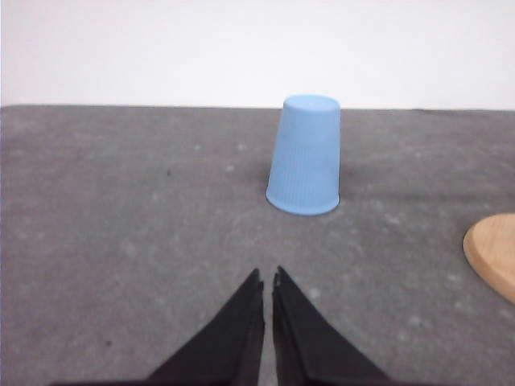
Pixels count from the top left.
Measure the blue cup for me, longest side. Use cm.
12 cm
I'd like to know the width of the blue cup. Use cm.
7 cm
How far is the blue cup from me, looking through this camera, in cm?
37 cm
